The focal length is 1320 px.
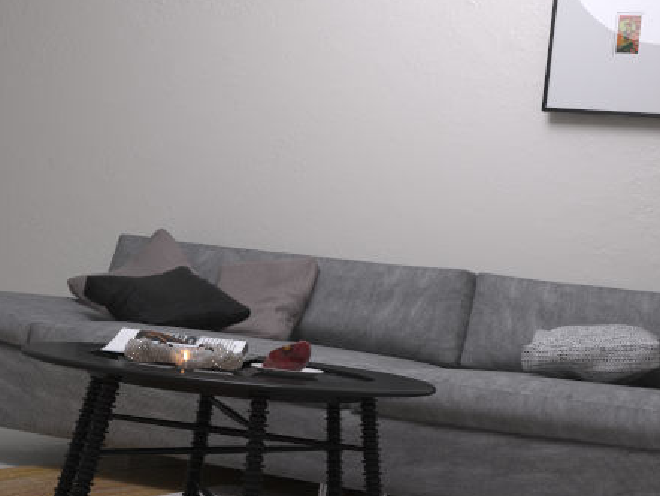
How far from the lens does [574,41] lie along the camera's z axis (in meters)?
4.60

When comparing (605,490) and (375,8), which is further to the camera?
(375,8)

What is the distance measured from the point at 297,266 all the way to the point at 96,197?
1.29 m

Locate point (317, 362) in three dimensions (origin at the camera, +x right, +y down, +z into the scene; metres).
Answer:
(-0.03, 0.32, 3.78)

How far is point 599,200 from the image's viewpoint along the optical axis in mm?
4577

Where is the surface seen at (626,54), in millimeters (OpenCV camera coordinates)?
(1027, -673, 4504)

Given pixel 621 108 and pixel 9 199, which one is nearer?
pixel 621 108

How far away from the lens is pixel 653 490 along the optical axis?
129 inches

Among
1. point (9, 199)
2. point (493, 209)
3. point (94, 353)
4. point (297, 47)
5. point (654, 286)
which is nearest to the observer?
point (94, 353)

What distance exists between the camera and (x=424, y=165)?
16.1 ft

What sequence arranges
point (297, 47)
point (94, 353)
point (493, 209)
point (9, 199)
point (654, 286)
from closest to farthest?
point (94, 353)
point (654, 286)
point (493, 209)
point (297, 47)
point (9, 199)

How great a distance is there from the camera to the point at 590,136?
4.61m

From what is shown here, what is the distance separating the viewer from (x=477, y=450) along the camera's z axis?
350cm

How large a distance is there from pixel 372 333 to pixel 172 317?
0.67 meters

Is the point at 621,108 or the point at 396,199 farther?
the point at 396,199

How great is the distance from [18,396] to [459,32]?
2.01 metres

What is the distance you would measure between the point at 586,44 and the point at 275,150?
132 cm

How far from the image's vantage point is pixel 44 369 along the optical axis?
417cm

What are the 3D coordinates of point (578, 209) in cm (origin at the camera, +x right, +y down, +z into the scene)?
(88, -13, 461)

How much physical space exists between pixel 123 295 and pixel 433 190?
47.2 inches

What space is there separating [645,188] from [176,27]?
82.0 inches

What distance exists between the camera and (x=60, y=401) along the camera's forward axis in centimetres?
414

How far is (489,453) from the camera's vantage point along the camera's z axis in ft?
11.4
